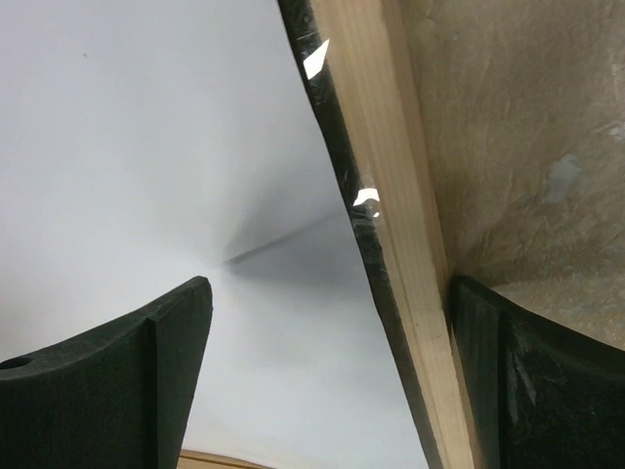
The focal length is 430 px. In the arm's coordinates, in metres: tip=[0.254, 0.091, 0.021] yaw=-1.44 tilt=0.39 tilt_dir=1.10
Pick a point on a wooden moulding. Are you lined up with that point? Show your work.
Wooden moulding: at (358, 23)
Going straight down, the gripper lands at: (336, 269)
Error right in the image: about 0.007 m
Error up in the image: about 0.084 m
Image right, in the arm's axes = (cos(yaw), sin(yaw)) = (cos(-1.44), sin(-1.44)) = (0.130, -0.991)
Image up, in the arm's axes = (-sin(yaw), cos(yaw)) = (0.991, 0.130)
Move = error right * image right + error up * image up = 0.007 * (0.130, -0.991) + 0.084 * (0.991, 0.130) = (0.084, 0.004) m
New position = tip + move = (0.254, 0.091) + (0.084, 0.004) = (0.338, 0.095) m
Distance to move = sqrt(0.084^2 + 0.004^2) = 0.084 m
Lined up (within 0.02 m)? 0.084 >= 0.02, so no
